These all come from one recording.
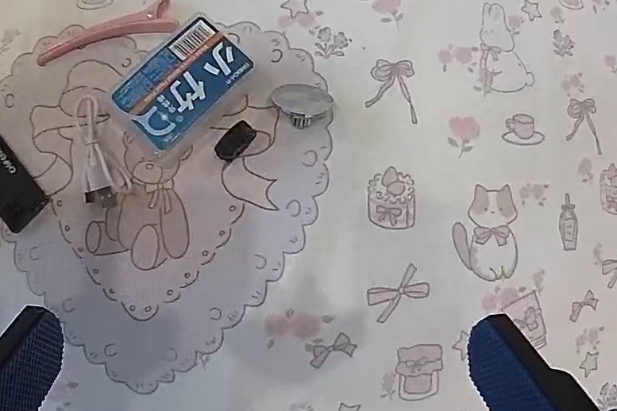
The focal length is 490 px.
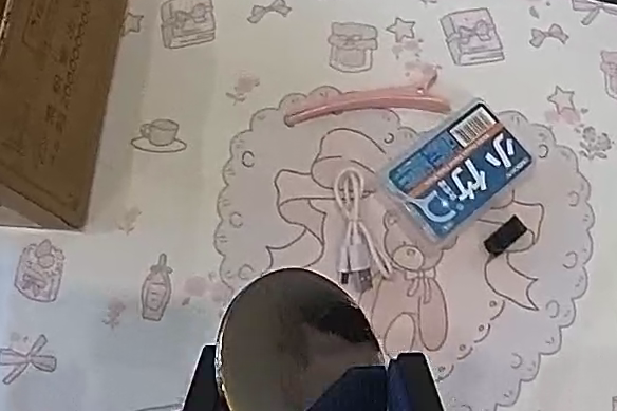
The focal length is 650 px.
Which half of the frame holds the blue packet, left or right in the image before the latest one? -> Left
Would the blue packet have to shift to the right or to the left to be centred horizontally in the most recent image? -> Left
